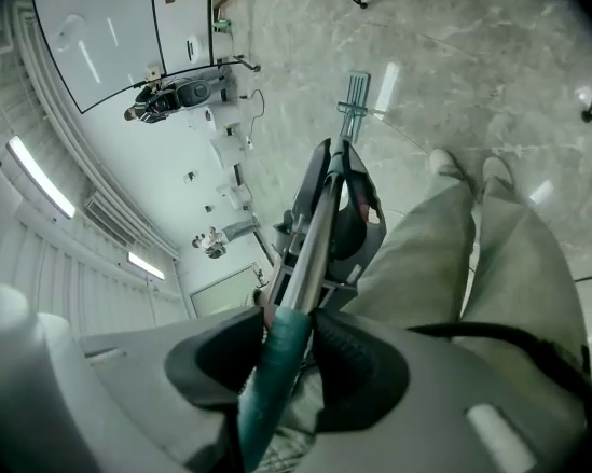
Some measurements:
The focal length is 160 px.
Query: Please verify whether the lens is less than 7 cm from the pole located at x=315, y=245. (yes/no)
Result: No.
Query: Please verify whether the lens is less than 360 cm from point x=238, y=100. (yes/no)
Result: Yes.
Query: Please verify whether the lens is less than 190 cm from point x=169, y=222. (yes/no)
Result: No.
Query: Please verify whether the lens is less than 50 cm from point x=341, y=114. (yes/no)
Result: No.
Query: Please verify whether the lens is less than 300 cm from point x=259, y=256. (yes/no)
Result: No.
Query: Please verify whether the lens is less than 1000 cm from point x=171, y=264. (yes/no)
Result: Yes.
